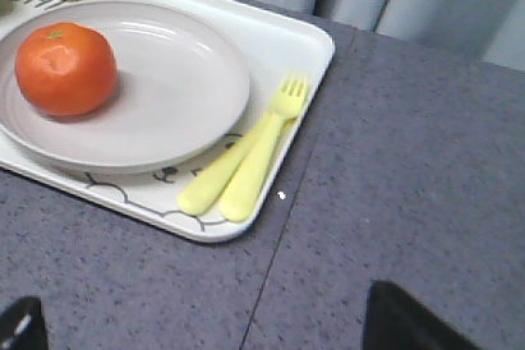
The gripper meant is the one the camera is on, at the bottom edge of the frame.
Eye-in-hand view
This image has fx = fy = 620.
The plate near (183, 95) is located 40 cm from the end effector's fingertips.
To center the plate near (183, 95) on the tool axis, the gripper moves 2 cm left and 5 cm down.
